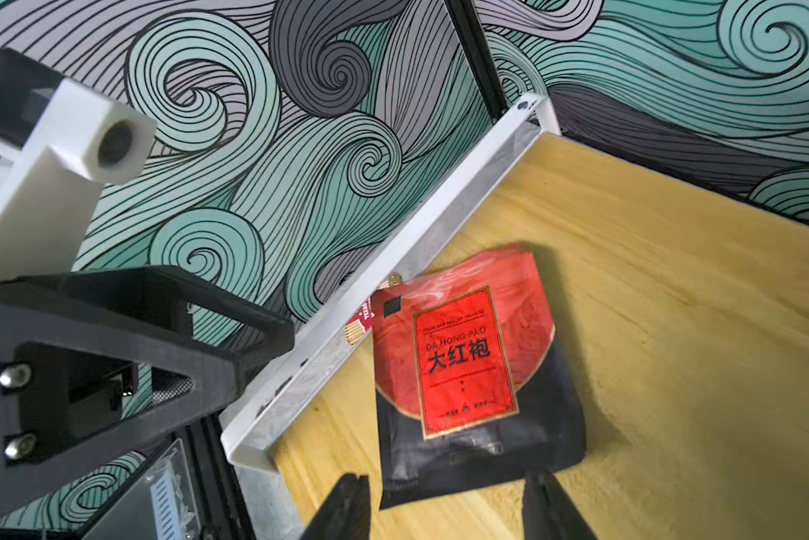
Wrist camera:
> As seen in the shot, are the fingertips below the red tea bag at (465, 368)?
Yes.
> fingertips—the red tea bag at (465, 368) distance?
It measures 67 mm.
